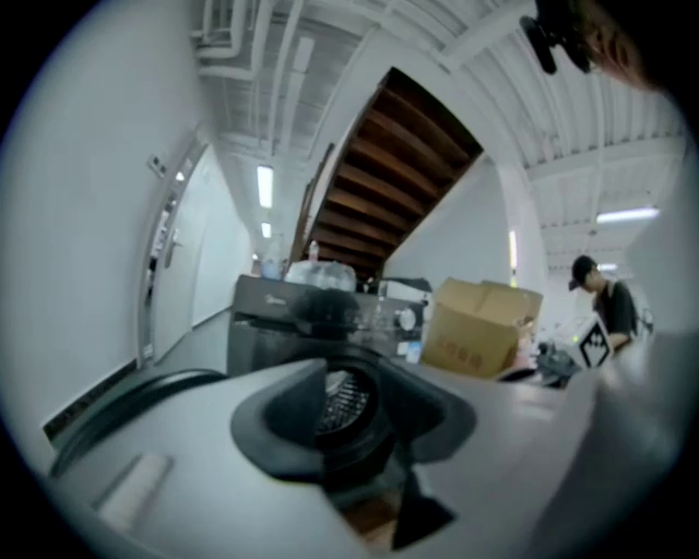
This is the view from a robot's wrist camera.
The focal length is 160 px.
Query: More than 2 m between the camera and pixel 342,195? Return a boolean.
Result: False
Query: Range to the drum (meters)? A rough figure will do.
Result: 0.5 m or so.
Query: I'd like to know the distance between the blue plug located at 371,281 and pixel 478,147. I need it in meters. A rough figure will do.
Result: I don't see the blue plug anywhere in the frame.
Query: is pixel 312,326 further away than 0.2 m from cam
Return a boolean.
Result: True
